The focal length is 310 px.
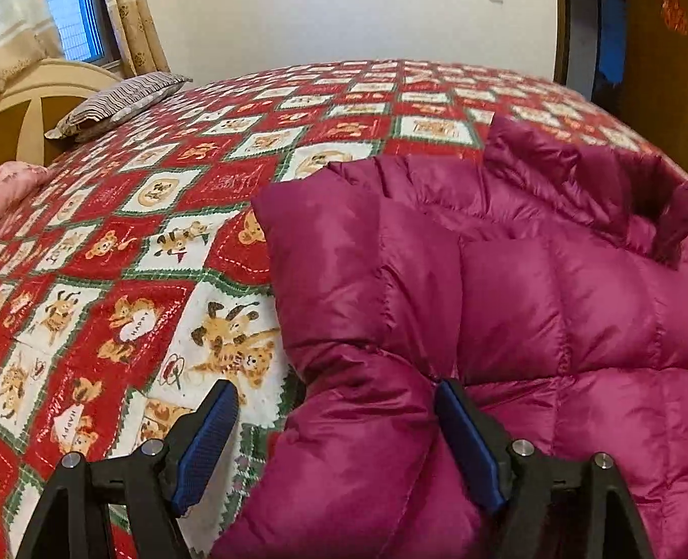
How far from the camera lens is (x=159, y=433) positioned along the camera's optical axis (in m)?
0.10

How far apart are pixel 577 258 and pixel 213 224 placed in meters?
0.21

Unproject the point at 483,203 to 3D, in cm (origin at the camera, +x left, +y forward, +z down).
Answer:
(-7.4, 15.1, -4.1)

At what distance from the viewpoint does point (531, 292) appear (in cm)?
10.5

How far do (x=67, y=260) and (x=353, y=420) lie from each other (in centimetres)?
28.0

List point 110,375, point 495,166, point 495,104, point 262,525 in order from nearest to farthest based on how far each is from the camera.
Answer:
1. point 262,525
2. point 110,375
3. point 495,166
4. point 495,104

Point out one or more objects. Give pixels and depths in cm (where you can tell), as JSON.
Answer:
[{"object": "striped pillow", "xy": [123, 102], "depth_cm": 71.7}, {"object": "cream headboard", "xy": [11, 118]}, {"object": "magenta puffer jacket", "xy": [507, 305], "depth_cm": 10.4}]

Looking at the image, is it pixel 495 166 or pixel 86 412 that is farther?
pixel 495 166

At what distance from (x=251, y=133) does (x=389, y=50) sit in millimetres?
1567

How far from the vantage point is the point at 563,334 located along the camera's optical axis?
96 mm

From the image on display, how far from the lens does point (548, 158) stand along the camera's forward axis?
0.518 feet

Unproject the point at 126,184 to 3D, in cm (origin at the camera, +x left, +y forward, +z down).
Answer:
(24.6, 28.2, -11.3)

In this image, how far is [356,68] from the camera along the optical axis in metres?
0.68

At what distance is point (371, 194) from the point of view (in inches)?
4.65

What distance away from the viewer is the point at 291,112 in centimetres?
37.4

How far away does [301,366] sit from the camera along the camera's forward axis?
0.09 m

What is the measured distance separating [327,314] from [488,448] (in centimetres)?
5.8

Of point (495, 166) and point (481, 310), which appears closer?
point (481, 310)
